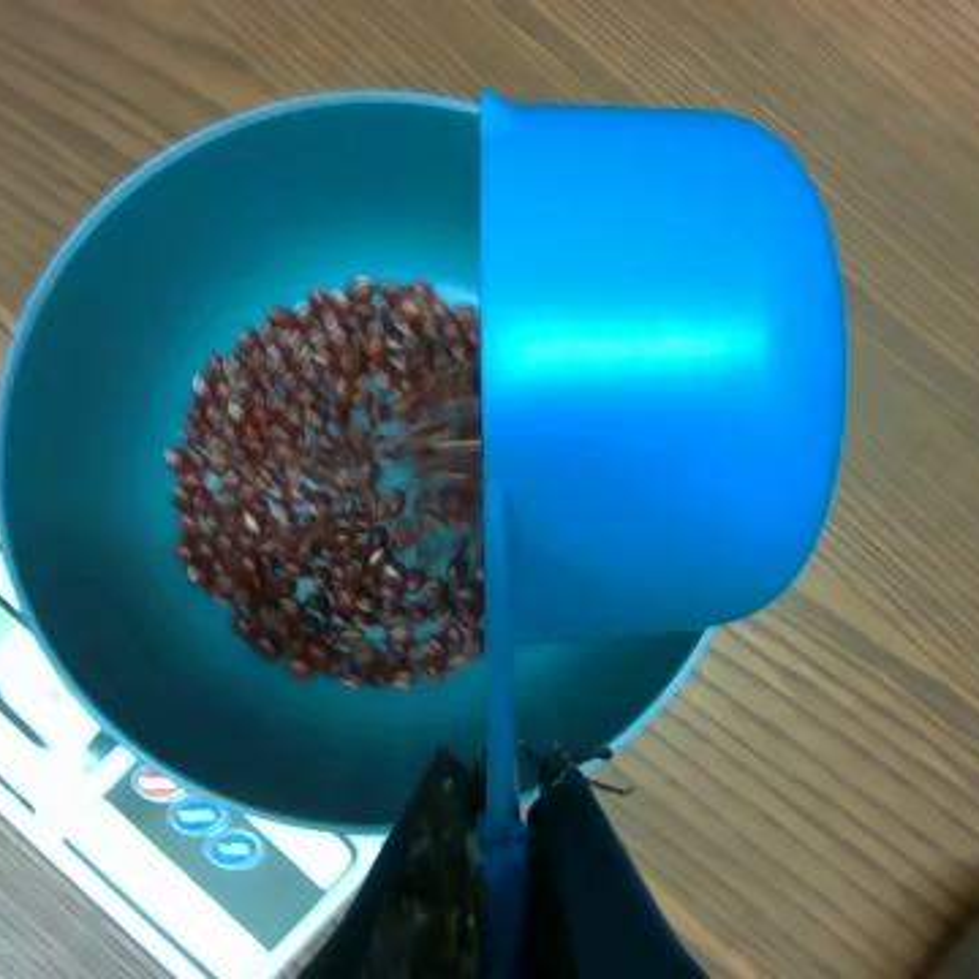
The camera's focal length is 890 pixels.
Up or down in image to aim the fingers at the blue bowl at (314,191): Up
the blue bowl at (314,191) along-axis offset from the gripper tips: 168 mm
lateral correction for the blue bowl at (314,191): Left
